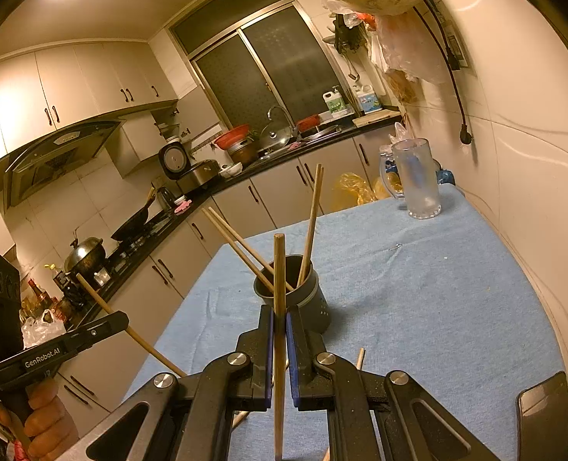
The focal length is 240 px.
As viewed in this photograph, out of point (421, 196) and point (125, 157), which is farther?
point (125, 157)

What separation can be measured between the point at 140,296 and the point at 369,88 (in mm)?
1923

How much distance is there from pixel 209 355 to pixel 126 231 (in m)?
1.225

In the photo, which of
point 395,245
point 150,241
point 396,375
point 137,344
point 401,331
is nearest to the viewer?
point 396,375

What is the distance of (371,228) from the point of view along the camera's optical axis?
0.471 metres

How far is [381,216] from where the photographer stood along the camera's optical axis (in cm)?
49.3

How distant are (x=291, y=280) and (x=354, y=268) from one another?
129mm

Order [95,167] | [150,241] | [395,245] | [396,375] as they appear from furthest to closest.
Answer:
[95,167], [150,241], [395,245], [396,375]

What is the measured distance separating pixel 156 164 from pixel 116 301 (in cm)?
143.5

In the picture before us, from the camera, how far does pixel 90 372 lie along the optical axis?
582 mm

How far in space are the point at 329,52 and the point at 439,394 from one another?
2037 millimetres

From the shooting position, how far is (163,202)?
1791 millimetres

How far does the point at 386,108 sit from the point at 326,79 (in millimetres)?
595

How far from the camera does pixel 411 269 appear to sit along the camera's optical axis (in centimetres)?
32.8

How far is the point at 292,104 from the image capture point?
181.1cm

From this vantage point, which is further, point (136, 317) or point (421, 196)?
point (136, 317)

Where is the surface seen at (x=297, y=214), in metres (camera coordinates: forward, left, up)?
(1.634, -0.090, 0.113)

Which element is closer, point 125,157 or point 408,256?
point 408,256

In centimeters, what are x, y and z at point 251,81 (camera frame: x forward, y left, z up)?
(175.0, 26.8, 130.0)

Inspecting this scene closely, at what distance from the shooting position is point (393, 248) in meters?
0.387

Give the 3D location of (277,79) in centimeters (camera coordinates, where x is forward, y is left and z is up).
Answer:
(171.6, 4.3, 128.1)

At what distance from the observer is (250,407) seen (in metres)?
0.060

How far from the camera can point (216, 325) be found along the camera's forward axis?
1.358ft
